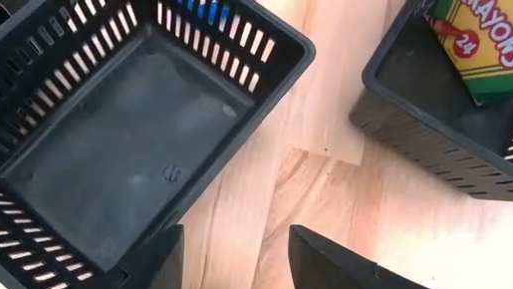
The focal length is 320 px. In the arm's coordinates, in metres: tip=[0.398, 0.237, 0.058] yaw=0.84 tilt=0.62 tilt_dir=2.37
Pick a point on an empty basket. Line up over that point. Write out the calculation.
Empty basket: pixel (95, 149)
Going straight down, the gripper lands at: (227, 247)
Gap right in the image ≈ -0.074 m
Gap up in the image ≈ 0.054 m
Image right, in the arm's axes = (cos(yaw), sin(yaw)) = (cos(0.84), sin(0.84)) = (0.667, 0.745)
Image up, in the arm's axes = (-sin(yaw), cos(yaw)) = (-0.745, 0.667)
Move = gap right × image right + gap up × image up = -0.074 × (0.667, 0.745) + 0.054 × (-0.745, 0.667) = (-0.090, -0.019) m
Target = tip + move = (0.398, 0.237) + (-0.090, -0.019) = (0.308, 0.218) m
Length of the move = √((-0.090)² + (-0.019)²) = 0.092 m
Lined up before moving (within 0.02 m)? 0.092 ≥ 0.02, so no
